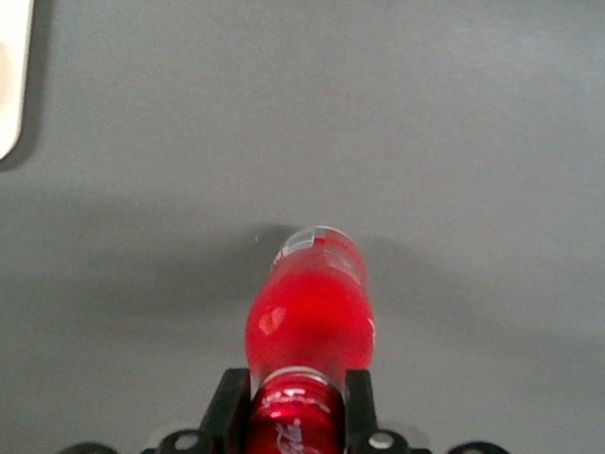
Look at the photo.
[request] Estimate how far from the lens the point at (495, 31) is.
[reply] Around 0.348 m.
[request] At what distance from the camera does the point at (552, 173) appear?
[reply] Around 0.370 m.
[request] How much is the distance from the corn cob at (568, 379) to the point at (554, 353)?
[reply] There isn't a corn cob in this view.
